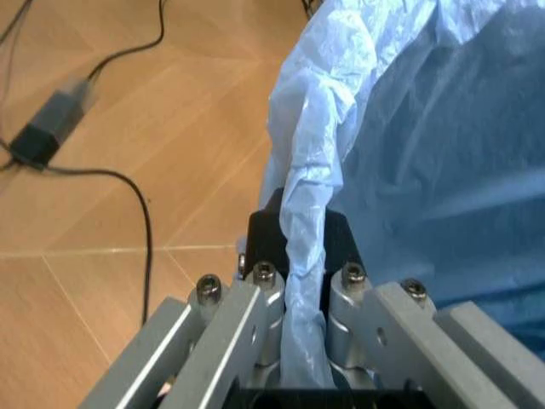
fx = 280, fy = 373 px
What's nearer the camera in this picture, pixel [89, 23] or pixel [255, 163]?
pixel [255, 163]
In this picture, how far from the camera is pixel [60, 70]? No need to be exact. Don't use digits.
sixty-two centimetres
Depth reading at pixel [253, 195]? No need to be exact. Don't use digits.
fifty-six centimetres
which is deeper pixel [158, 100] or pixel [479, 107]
pixel [158, 100]
